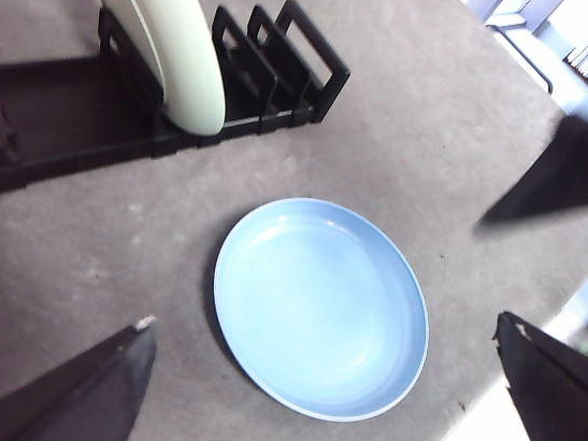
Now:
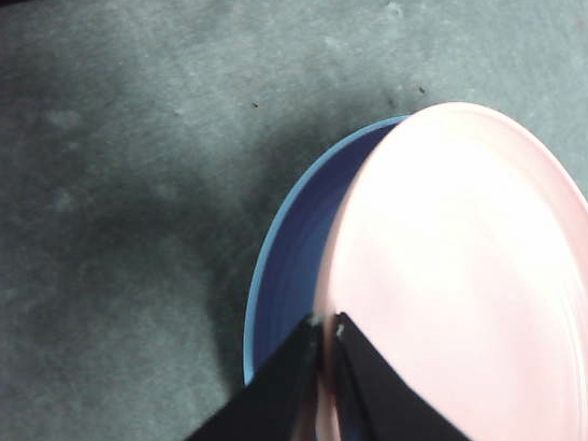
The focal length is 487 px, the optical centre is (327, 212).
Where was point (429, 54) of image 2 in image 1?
[311, 179]
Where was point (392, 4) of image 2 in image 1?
[289, 157]
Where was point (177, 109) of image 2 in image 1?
[185, 204]
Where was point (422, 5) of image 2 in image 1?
[307, 157]
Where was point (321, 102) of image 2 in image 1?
[254, 201]
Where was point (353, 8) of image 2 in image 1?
[269, 160]
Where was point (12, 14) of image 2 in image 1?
[113, 168]
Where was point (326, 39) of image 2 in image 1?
[255, 173]
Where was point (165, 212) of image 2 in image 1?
[179, 246]
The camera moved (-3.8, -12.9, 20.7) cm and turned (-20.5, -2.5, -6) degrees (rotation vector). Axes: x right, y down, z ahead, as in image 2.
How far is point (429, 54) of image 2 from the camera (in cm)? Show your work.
In image 1: (311, 179)
Lens distortion: small
Corrected for the turn = (311, 179) rotated by (20.5, 2.5, 6) degrees = (346, -9)
Shift in x = 346 − 429 = -83 px
Pixels from centre = 346 − 327 = 19 px
Depth = (focal length × move right − pixels from centre × move ahead) / shift = (487 × (-3.8) − 19 × 20.7) / (-83) = (-1850.6 − 393.3) / (-83) = -2243.9 / (-83) = 27.0 cm
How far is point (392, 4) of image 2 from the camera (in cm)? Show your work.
In image 1: (289, 157)
Lens distortion: small
Corrected for the turn = (289, 157) rotated by (20.5, 2.5, 6) degrees = (324, -38)
Shift in x = 324 − 392 = -68 px
Pixels from centre = 324 − 327 = -3 px
Depth = (focal length × move right − pixels from centre × move ahead) / shift = (487 × (-3.8) − (-3) × 20.7) / (-68) = (-1850.6 − (-62.1)) / (-68) = -1788.5 / (-68) = 26.3 cm
